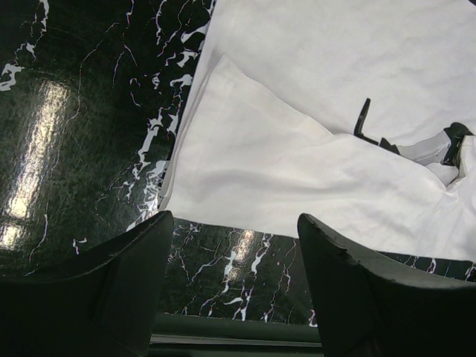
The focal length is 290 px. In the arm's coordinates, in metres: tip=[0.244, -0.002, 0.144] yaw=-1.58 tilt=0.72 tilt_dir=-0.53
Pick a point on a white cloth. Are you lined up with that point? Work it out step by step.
White cloth: at (258, 163)
Spot straight below the gripper: (180, 168)
Error right in the image ~ 0.078 m
Error up in the image ~ 0.000 m
Image right, in the arm's axes = (cos(yaw), sin(yaw)) = (cos(-1.58), sin(-1.58)) = (-0.009, -1.000)
Image up, in the arm's axes = (-sin(yaw), cos(yaw)) = (1.000, -0.009)
Move = error right * image right + error up * image up = 0.078 * (-0.009, -1.000) + 0.000 * (1.000, -0.009) = (-0.001, -0.078) m
Target = tip + move = (0.244, -0.002) + (-0.001, -0.078) = (0.243, -0.080) m
Length of the move = sqrt((-0.001)**2 + (-0.078)**2) = 0.078 m
Lined up (within 0.02 m)? 0.078 >= 0.02, so no
